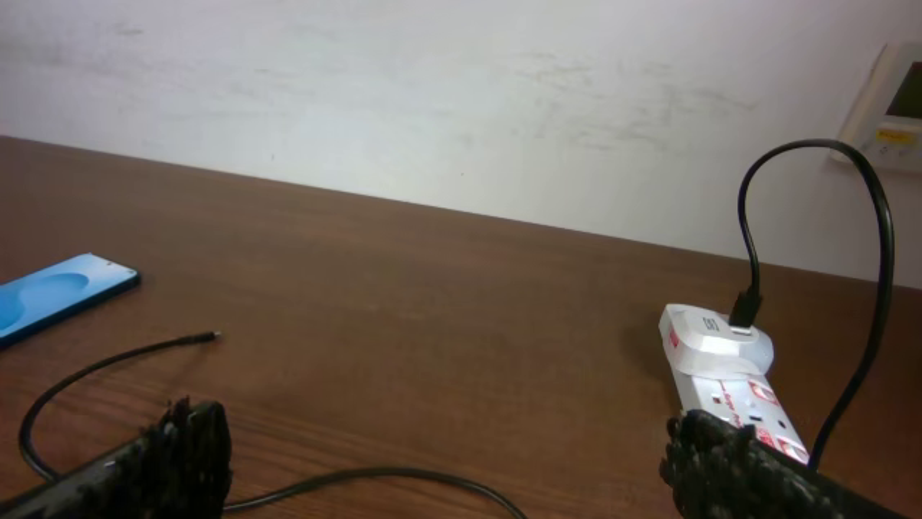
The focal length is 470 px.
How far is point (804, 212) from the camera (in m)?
0.57
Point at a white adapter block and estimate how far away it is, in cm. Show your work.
Pixel: (731, 394)
Endpoints: (685, 410), (756, 374)
Size in pixels = sqrt((756 - 685)**2 + (410 - 374)**2) = 80 px
Physical size ~ 6.1 cm
Distance = focal length * physical size / size in pixels = 470 * 6.1 / 80 = 35.8 cm
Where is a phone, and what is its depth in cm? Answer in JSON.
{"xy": [46, 296], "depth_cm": 37.3}
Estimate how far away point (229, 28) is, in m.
0.58
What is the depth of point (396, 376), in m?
0.35
